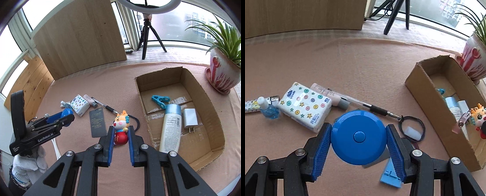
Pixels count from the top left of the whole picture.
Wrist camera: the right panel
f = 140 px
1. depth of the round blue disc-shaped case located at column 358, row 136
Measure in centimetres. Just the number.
10.9
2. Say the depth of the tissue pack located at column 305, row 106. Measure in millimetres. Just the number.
189
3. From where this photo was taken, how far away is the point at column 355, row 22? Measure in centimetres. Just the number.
36.3
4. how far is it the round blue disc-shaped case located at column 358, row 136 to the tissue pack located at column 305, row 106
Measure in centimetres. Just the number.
11.7
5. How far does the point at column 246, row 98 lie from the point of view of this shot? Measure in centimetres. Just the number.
18.9
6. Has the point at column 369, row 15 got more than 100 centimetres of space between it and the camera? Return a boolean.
false
